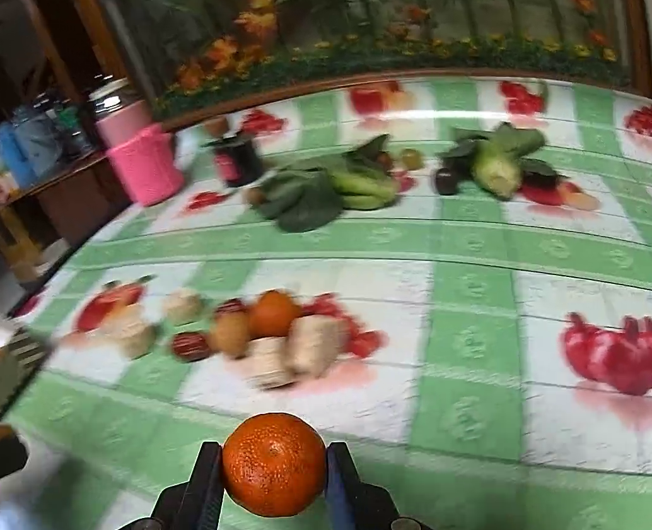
The camera sees the spot at (432, 498) at a depth of 13.8 cm.
Measured from the camera, the spot at (410, 389) is 18.6 cm away.
The vector from the spot at (567, 369) to the spot at (410, 389) has a length of 9.1 cm.
The z-distance from the camera to the spot at (557, 259) is 25.0 cm.
In camera coordinates, the spot at (442, 377) has a depth of 18.8 cm.
The estimated depth of the spot at (285, 281) from the camera is 28.2 cm.
The camera is separated from the spot at (320, 227) by 33.5 cm.
Seen from the camera, the spot at (567, 369) lies at a depth of 17.6 cm.
